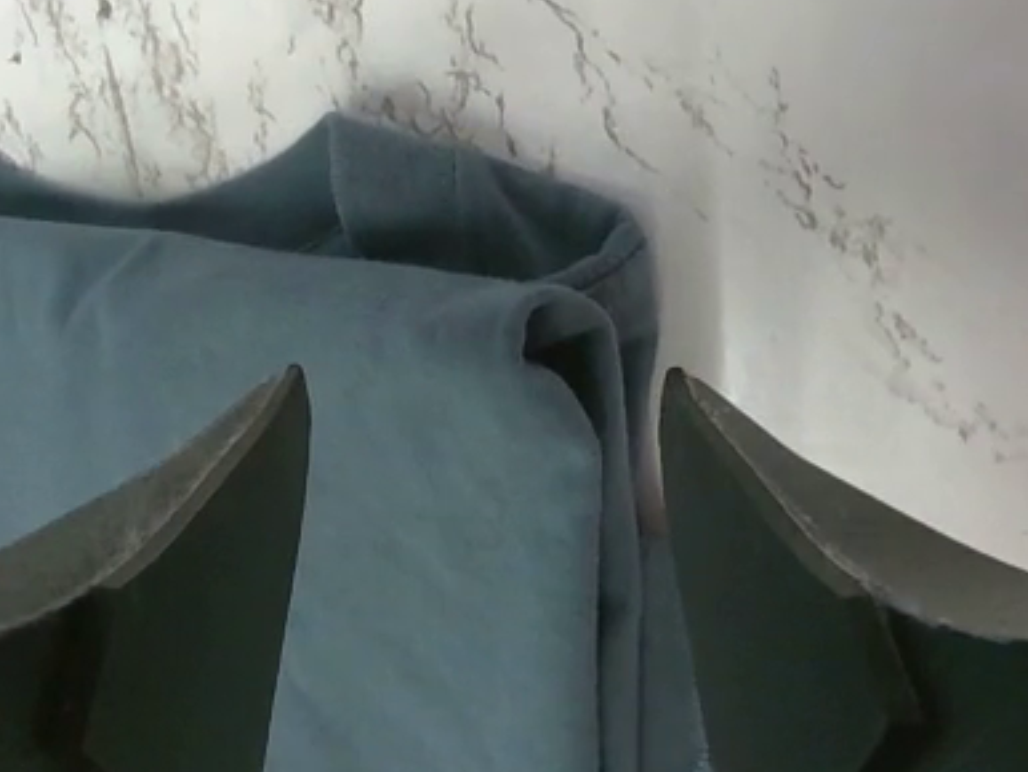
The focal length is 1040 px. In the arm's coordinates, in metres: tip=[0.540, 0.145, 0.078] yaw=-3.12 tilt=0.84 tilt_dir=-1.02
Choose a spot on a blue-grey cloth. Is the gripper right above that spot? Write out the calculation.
Blue-grey cloth: pixel (25, 336)
Going straight down, the gripper lands at: (600, 339)
Gap right in the image ≈ -0.145 m
Gap up in the image ≈ -0.015 m
Image right, in the arm's axes = (cos(yaw), sin(yaw)) = (cos(-3.12), sin(-3.12)) = (-1.000, -0.022)
Image up, in the arm's axes = (-sin(yaw), cos(yaw)) = (0.022, -1.000)
Move = gap right × image right + gap up × image up = -0.145 × (-1.000, -0.022) + (-0.015) × (0.022, -1.000) = (0.145, 0.018) m
New position = tip + move = (0.540, 0.145) + (0.145, 0.018) = (0.685, 0.163) m
Length of the move = √(0.145² + 0.018²) = 0.146 m
Lined up (within 0.02 m)? 0.146 ≥ 0.02, so no
